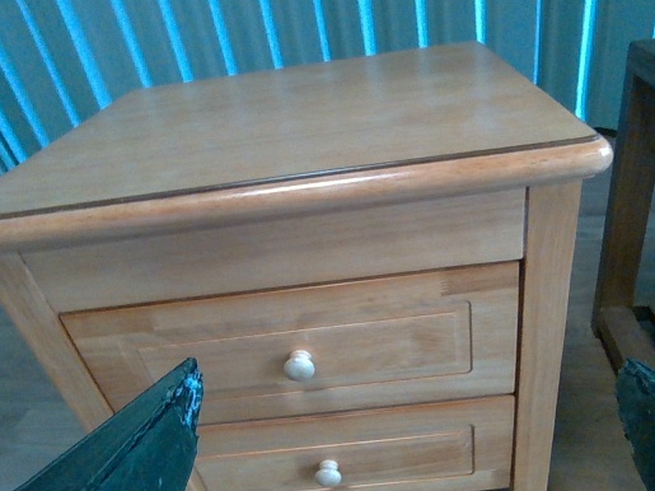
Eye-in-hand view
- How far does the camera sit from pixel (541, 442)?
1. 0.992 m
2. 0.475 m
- 2
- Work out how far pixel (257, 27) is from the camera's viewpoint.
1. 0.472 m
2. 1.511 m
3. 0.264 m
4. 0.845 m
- 2
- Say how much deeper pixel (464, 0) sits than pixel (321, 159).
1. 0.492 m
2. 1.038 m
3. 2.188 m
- 2
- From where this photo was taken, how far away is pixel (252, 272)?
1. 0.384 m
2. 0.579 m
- 1
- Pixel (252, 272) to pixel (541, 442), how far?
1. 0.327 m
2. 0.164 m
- 1
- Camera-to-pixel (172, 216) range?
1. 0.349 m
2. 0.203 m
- 1
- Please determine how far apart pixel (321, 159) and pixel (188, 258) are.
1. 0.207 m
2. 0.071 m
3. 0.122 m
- 3
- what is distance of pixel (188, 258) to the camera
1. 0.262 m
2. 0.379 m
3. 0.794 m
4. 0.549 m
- 2
